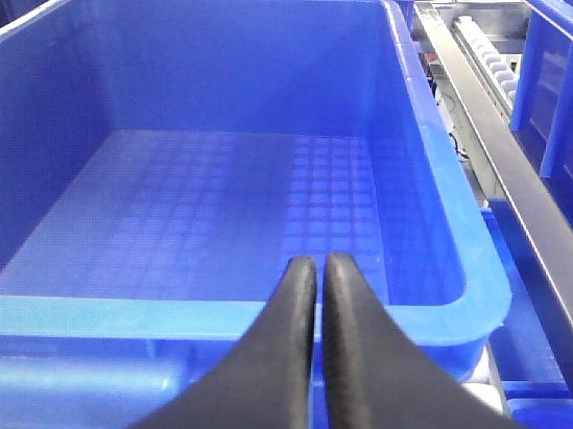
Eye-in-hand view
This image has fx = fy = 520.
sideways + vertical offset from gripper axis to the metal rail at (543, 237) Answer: right: 16.2 centimeters / down: 11.8 centimeters
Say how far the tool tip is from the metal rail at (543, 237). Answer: roughly 30.2 centimeters
